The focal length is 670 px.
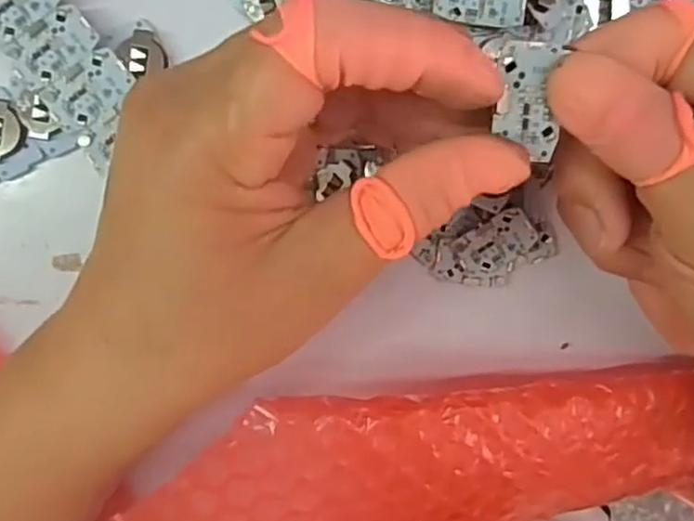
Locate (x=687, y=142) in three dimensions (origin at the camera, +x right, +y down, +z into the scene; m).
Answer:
(0.080, -0.028, 0.152)

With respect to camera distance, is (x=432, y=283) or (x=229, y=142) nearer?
(x=229, y=142)

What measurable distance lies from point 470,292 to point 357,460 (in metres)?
0.088

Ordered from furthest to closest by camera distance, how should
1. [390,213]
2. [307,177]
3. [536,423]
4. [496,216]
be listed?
[496,216], [536,423], [307,177], [390,213]

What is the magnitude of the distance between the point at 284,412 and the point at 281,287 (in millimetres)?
49

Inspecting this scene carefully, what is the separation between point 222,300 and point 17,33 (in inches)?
5.37

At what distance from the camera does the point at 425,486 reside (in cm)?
21.4

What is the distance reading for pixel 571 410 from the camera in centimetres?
22.5

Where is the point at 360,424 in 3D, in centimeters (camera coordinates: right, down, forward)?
(0.5, 4.9, 20.1)

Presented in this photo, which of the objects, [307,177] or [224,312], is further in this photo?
[307,177]

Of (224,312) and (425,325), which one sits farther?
(425,325)

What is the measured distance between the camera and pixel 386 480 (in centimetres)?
21.0

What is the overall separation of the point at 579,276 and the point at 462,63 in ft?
0.450

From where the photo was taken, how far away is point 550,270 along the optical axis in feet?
0.851

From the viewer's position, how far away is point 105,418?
181 mm

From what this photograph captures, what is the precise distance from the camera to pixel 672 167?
0.155 m

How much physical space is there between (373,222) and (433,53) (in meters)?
0.043

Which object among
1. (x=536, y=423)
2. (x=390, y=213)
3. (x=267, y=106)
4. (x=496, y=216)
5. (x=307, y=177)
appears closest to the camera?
(x=267, y=106)

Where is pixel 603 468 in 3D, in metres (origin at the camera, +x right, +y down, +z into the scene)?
(0.096, 0.078, 0.245)

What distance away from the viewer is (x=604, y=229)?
176 millimetres

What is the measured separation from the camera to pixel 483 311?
0.871 feet

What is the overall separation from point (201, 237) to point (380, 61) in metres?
0.055

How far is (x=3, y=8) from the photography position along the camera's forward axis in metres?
0.234
